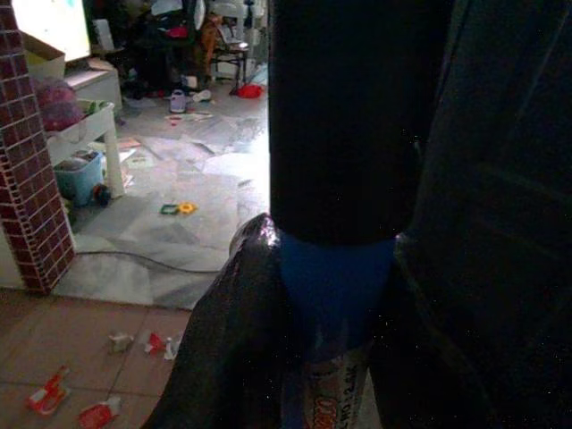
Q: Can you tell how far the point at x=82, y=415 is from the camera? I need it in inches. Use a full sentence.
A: Relative to the camera, the point at x=82, y=415 sits at a depth of 32.7 in.
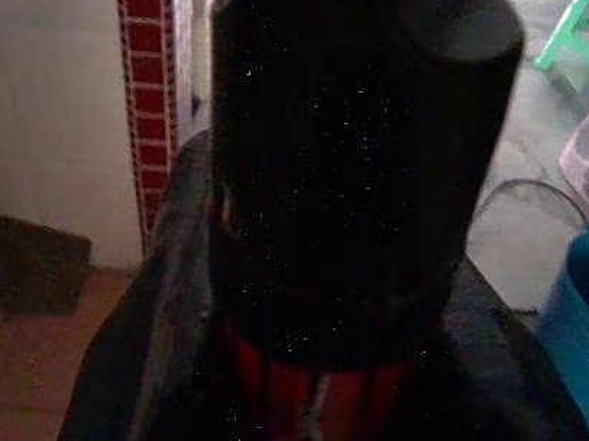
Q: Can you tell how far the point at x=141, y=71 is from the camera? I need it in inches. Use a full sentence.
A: Relative to the camera, the point at x=141, y=71 sits at a depth of 30.5 in.
